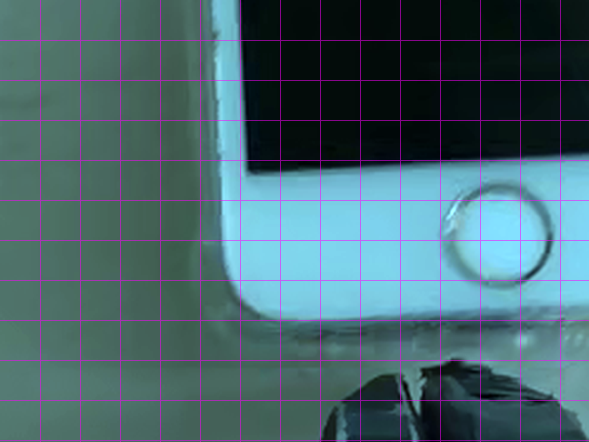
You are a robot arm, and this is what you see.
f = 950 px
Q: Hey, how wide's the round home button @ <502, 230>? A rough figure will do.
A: 11 mm
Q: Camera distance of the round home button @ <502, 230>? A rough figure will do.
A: 96 mm
